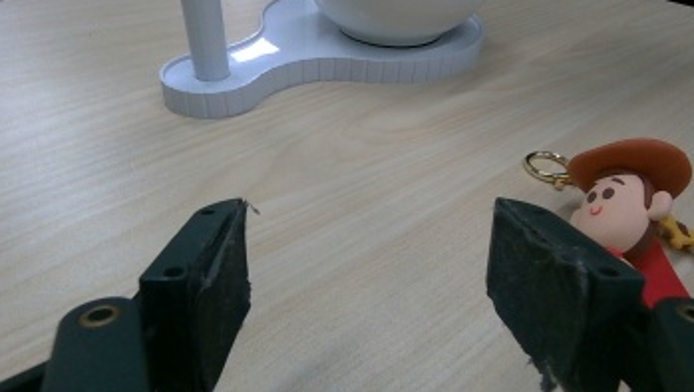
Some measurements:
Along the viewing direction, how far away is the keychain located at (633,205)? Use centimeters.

15.5

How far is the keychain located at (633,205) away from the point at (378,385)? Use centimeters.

10.9

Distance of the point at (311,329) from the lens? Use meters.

0.141

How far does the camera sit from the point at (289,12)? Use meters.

0.331

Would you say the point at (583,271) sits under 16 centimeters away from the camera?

Yes.

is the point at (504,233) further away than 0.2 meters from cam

No.

